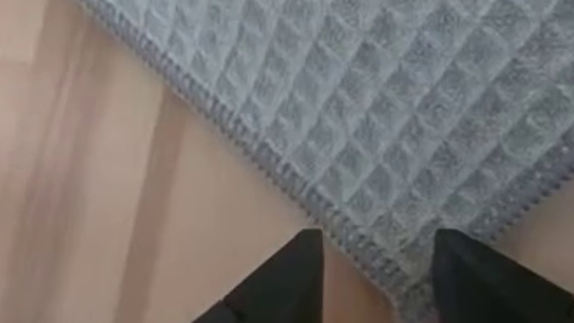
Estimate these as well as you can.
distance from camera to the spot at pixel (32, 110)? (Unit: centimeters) approximately 15.5 cm
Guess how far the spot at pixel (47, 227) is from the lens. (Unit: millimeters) approximately 147 mm
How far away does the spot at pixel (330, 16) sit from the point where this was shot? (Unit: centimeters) approximately 9.7 cm
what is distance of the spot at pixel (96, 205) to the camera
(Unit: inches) approximately 5.6 in
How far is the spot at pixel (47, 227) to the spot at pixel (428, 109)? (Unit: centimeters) approximately 10.3 cm
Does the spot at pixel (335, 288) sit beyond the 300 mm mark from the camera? no
